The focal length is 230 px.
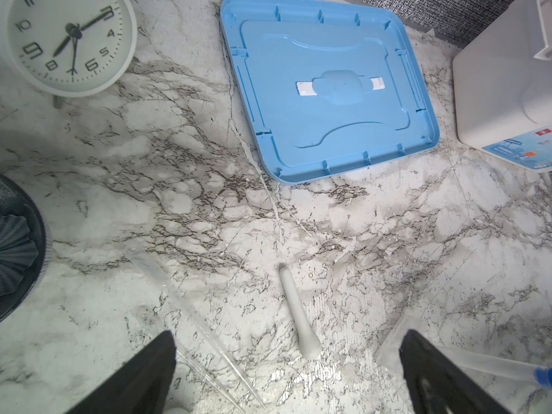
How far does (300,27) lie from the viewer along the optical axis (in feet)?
1.142

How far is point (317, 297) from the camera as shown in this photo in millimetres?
284

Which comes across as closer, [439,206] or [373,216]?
[373,216]

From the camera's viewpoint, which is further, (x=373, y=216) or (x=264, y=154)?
(x=373, y=216)

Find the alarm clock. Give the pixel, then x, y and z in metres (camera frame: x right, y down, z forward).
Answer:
(72,43), at (-0.166, -0.125, 0.201)

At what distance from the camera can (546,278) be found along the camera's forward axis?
0.450m

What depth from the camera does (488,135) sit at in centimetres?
39.0

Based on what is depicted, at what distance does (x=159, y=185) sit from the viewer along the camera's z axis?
251 mm

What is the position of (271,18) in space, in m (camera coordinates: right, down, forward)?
(-0.005, -0.249, 0.335)

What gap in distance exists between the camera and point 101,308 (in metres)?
0.216

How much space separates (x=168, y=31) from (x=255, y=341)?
0.350 m

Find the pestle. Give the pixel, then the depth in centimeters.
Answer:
(295, 312), 26.2 centimeters

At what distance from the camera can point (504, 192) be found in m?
0.454

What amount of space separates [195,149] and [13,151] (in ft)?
0.500

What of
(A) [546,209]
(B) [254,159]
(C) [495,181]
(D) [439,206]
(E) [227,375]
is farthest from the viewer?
(A) [546,209]

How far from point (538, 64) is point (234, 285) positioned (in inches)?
19.72

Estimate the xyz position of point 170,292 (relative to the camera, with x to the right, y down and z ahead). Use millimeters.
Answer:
(-105, 81, 236)

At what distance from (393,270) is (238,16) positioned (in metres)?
0.392

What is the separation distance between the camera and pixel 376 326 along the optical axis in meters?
0.303
